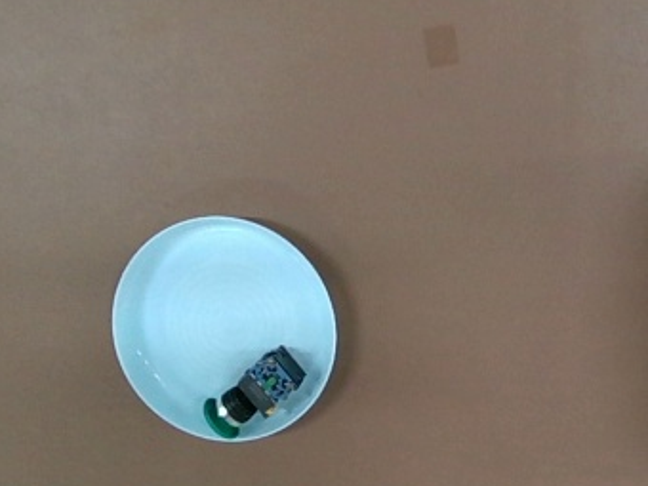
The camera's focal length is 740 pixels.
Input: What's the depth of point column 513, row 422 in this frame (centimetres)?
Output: 57.3
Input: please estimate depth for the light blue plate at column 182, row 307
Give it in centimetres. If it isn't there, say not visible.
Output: 62.3
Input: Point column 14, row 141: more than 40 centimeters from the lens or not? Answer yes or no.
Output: Yes
